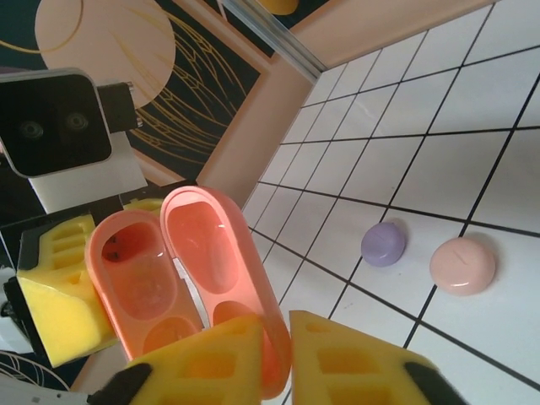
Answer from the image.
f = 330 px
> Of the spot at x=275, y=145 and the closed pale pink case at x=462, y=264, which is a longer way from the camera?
the spot at x=275, y=145
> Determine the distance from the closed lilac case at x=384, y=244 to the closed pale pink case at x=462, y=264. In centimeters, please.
approximately 8.6 centimetres
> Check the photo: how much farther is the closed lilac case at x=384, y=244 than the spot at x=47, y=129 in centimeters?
approximately 19.9 centimetres
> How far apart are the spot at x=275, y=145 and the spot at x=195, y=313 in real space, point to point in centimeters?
approximately 70.7 centimetres
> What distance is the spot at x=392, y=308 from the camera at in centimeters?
approximately 31.9 centimetres
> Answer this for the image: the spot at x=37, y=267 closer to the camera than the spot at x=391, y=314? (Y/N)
Y
